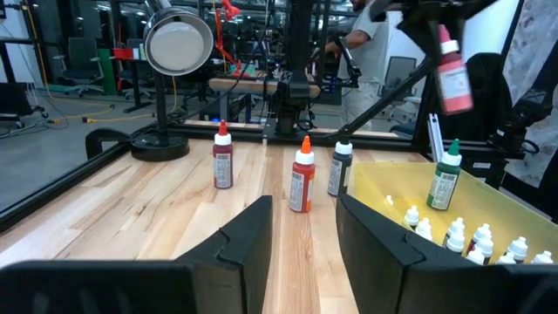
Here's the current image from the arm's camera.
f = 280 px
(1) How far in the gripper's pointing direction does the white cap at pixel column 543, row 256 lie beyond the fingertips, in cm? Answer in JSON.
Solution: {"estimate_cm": 16.2}
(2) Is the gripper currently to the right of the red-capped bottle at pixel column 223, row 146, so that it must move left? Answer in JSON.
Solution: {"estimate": true}
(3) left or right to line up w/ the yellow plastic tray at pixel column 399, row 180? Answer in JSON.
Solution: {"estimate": "right"}
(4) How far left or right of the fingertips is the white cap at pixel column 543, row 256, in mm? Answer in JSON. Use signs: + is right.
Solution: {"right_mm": 283}
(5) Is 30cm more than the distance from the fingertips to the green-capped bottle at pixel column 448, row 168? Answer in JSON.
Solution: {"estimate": false}
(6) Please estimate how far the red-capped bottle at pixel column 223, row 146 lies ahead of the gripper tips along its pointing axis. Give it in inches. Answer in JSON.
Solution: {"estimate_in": 14.3}
